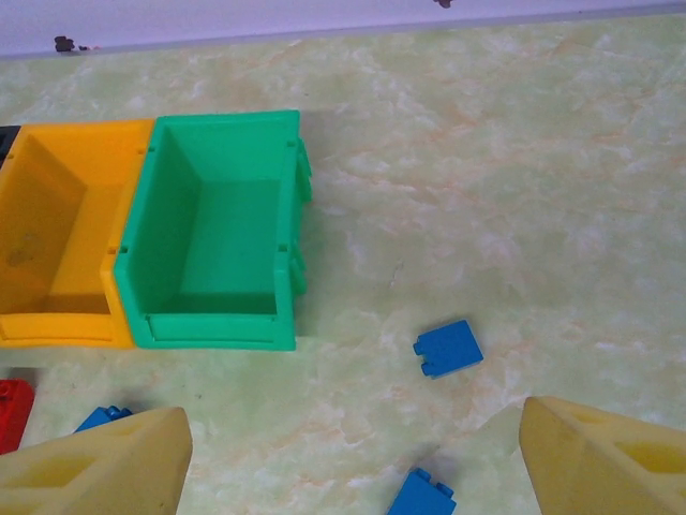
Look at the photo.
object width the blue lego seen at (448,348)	4.0 centimetres
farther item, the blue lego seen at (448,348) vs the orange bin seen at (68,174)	The orange bin
